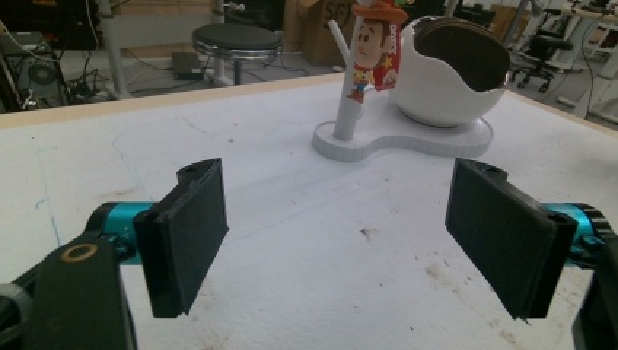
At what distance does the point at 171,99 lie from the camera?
359mm

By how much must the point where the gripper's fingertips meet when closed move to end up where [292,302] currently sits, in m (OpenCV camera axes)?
(-0.019, 0.063, 0.062)

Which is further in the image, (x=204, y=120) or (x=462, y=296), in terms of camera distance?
(x=204, y=120)

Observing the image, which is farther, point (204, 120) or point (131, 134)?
point (204, 120)

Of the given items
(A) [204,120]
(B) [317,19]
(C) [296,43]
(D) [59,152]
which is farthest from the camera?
(C) [296,43]

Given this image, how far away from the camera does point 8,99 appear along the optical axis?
3.632 feet

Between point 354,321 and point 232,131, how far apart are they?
216 millimetres

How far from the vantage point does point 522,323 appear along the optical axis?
0.612ft

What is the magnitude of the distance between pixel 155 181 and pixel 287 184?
0.335ft

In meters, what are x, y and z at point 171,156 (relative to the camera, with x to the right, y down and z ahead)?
(-0.118, -0.016, 0.270)

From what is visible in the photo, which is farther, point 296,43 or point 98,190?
point 296,43

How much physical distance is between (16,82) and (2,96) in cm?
15.8

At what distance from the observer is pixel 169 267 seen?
0.067m

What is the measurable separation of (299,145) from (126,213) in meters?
0.248

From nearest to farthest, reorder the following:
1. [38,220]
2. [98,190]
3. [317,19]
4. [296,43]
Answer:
[38,220], [98,190], [317,19], [296,43]

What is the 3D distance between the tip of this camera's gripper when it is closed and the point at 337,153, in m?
0.190

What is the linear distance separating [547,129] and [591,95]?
2.543m

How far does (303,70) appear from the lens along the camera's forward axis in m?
2.516

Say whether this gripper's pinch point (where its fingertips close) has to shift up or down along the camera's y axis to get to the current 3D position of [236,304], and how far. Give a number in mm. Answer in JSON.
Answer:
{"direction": "down", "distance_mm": 62}

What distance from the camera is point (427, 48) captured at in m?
0.329

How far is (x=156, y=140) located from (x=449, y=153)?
11.61 inches

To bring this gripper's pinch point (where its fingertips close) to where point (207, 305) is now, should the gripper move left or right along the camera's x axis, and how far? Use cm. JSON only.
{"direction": "left", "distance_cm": 6.3}

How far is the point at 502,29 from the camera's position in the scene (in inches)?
152.70

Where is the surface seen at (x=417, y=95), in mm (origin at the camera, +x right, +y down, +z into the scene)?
(116, -86, 339)

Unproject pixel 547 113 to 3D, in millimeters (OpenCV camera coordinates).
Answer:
(398, -104, 524)

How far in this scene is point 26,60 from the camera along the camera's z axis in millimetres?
1191

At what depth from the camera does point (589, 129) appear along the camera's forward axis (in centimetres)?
48.8
